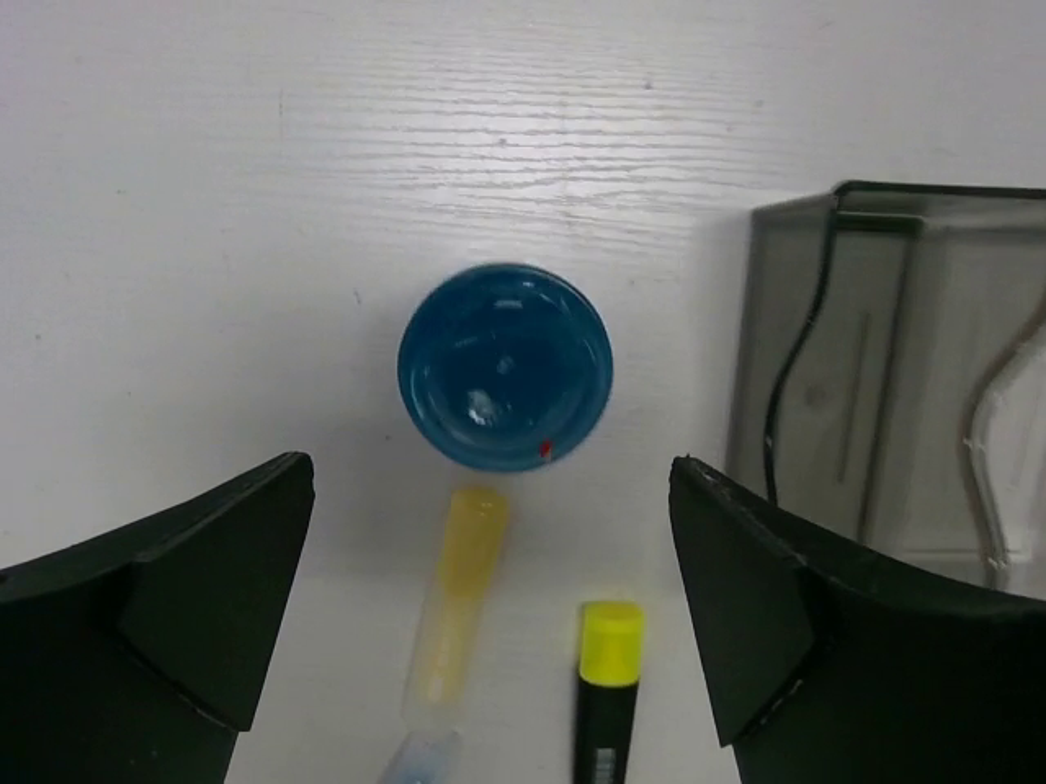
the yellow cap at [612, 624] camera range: 0.275 m
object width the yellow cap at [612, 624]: 0.025 m
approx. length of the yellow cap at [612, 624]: 0.037 m
